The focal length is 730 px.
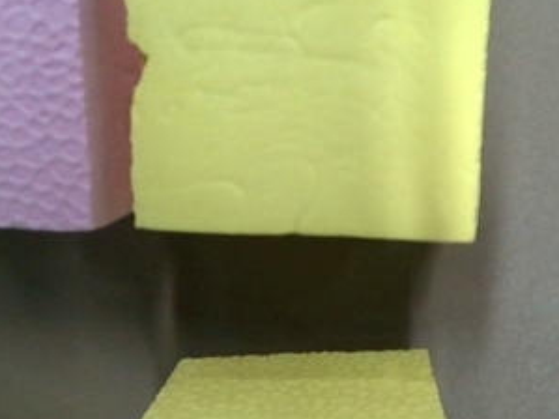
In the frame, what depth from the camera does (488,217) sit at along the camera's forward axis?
0.587ft

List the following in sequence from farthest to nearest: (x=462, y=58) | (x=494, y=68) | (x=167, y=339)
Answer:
(x=167, y=339) > (x=494, y=68) > (x=462, y=58)

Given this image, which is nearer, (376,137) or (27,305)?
(376,137)

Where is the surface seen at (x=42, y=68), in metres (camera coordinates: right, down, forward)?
(-0.040, -0.024, 0.131)

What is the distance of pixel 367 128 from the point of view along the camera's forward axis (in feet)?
0.409

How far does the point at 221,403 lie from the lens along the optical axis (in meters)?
0.139

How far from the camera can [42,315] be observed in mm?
206

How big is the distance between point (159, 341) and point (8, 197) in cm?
7.7

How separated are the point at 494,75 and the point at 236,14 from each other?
0.249 ft

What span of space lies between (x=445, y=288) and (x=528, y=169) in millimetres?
37

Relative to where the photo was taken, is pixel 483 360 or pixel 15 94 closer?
pixel 15 94

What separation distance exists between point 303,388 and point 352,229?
0.037 m

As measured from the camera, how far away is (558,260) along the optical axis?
0.582ft

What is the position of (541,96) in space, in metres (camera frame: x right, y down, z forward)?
(0.063, -0.027, 0.173)

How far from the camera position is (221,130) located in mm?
130

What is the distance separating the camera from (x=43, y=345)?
0.679 ft

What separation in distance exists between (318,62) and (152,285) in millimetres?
95

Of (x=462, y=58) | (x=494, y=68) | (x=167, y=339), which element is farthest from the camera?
(x=167, y=339)

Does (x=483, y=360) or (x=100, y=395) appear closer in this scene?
(x=483, y=360)

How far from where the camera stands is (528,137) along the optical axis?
175 mm

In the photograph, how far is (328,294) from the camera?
0.190 metres

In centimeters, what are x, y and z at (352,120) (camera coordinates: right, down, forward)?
(1.3, -1.5, 12.5)

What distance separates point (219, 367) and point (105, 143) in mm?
56
